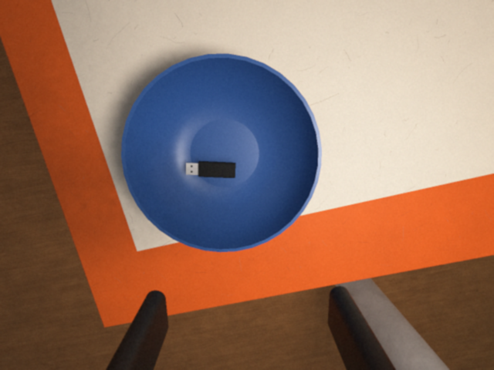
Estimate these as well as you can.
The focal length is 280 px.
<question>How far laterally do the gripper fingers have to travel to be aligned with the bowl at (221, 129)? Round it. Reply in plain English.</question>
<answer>For the fingers to line up with the bowl, the hand should shift 2 centimeters left.</answer>
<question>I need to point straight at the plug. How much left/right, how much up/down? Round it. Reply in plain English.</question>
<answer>The sideways and vertical offset from the gripper's axis to the plug is 3 centimeters left and 4 centimeters up.</answer>
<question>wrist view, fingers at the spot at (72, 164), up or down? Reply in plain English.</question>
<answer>In my own camera frame, to point at the spot at (72, 164) I have to go up.</answer>
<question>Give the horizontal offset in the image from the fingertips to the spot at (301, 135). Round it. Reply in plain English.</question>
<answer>The left/right gap between the gripper fingers and the spot at (301, 135) measures 5 centimeters right.</answer>
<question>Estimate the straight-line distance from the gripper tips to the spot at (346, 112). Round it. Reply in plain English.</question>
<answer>Right now, the spot at (346, 112) is 22 centimeters from the gripper tips.</answer>
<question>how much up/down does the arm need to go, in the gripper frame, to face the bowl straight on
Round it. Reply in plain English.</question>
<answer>In the wrist view, the vertical jog that puts the tool tip in line with the bowl is 8 centimeters up.</answer>
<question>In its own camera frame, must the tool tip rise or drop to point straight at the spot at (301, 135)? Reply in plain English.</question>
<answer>In the camera picture, the vertical way to aim at the spot at (301, 135) is up.</answer>
